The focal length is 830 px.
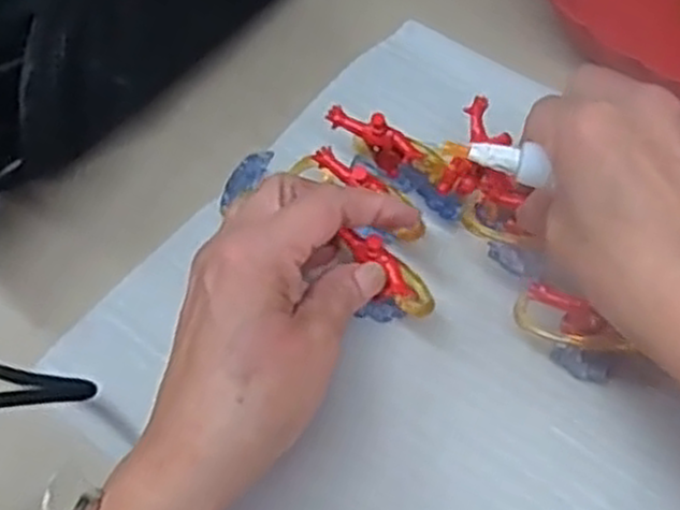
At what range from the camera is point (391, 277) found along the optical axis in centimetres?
36.5

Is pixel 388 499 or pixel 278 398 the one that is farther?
pixel 388 499

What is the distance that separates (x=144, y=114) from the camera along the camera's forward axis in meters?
0.47

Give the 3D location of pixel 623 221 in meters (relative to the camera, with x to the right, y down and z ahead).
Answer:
(0.091, -0.010, 0.259)

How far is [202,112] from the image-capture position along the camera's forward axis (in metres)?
0.48

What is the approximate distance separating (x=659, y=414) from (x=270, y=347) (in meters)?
0.17

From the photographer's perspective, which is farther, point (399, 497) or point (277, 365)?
point (399, 497)

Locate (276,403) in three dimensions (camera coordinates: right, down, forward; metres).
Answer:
(-0.021, 0.051, 0.308)

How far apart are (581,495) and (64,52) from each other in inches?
12.09

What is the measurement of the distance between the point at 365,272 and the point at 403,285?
0.057 feet

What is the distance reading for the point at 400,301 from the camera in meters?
0.36

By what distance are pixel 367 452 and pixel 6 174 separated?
207mm

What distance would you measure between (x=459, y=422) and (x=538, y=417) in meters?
0.04

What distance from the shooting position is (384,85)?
1.543 feet

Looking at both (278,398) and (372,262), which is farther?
(372,262)

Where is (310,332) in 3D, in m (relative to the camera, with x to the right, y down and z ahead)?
(-0.009, 0.028, 0.319)

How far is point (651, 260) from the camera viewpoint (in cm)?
25.1

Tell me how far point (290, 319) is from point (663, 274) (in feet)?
0.45

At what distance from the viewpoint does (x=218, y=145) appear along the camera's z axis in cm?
47.7

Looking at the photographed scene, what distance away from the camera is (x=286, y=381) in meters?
0.31

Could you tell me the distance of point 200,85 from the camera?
48.2cm
